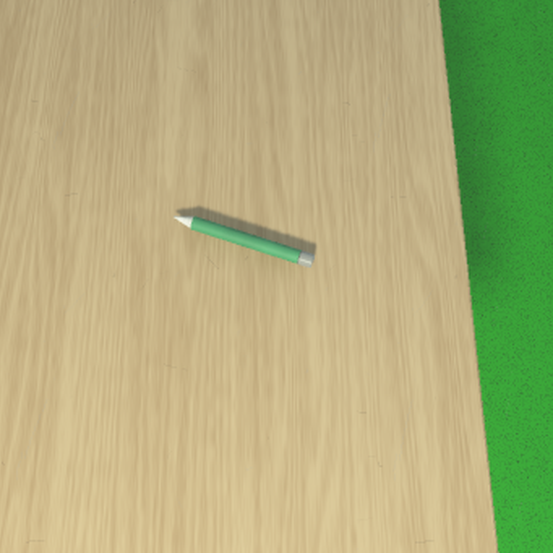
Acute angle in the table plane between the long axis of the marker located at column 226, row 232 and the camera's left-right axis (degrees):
19 deg
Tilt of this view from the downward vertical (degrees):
22 deg
